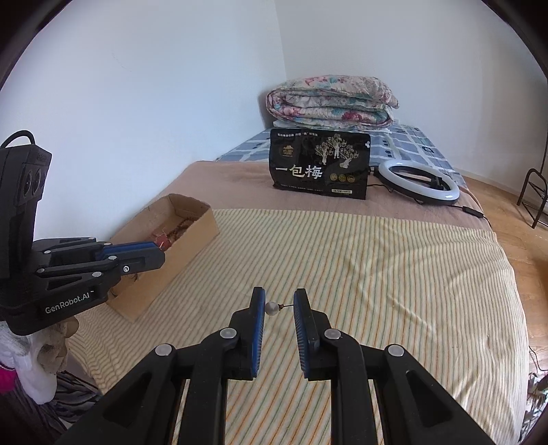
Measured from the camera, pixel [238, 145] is 99.4 cm away.
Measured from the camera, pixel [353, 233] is 36.3 cm away.
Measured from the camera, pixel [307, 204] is 45.5 cm away.
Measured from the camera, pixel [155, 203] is 42.6 cm away.
